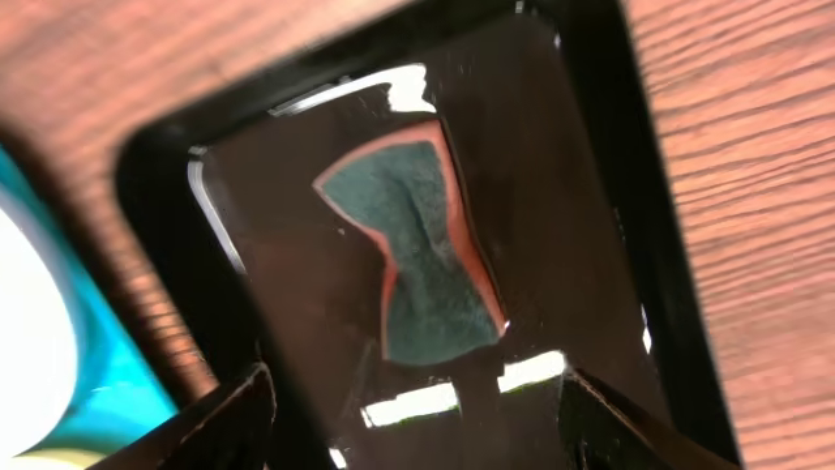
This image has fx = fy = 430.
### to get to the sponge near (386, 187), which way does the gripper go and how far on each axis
12 mm to the left, 13 mm up, 102 mm forward

